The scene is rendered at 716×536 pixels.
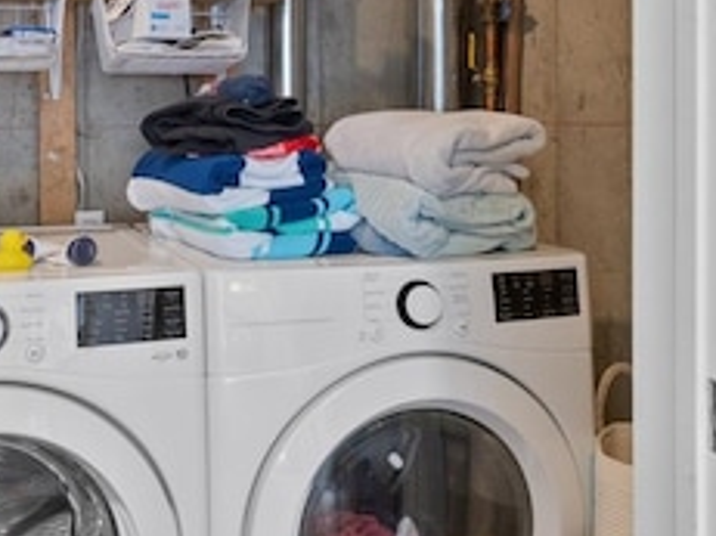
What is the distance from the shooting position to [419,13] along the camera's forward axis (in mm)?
2099

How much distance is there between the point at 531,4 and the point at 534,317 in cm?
86

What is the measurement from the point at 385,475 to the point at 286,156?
1.77 ft

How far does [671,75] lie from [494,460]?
110 cm

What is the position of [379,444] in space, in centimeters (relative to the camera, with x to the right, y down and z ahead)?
(2, 27, 161)

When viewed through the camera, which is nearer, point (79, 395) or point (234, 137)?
point (79, 395)

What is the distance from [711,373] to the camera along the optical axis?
63cm

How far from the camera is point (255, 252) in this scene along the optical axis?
1.56 meters

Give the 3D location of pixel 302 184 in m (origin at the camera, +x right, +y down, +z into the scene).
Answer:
(-0.10, -0.14, 1.60)

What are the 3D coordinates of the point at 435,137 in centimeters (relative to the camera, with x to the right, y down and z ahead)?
(11, -21, 153)

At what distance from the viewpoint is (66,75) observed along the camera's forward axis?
1954mm

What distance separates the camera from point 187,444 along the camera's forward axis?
1.41 meters

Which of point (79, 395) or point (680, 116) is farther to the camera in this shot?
point (79, 395)

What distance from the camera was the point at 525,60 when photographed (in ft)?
7.15

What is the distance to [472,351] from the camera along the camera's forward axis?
61.2 inches

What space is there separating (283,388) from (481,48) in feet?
3.58

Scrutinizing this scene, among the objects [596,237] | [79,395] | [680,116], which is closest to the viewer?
[680,116]

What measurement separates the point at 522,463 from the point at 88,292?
74 centimetres

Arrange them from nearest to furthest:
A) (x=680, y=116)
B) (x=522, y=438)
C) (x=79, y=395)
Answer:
(x=680, y=116) < (x=79, y=395) < (x=522, y=438)

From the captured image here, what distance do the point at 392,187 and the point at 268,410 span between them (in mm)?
424

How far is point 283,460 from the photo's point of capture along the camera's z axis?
145cm

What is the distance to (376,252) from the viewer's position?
5.36ft
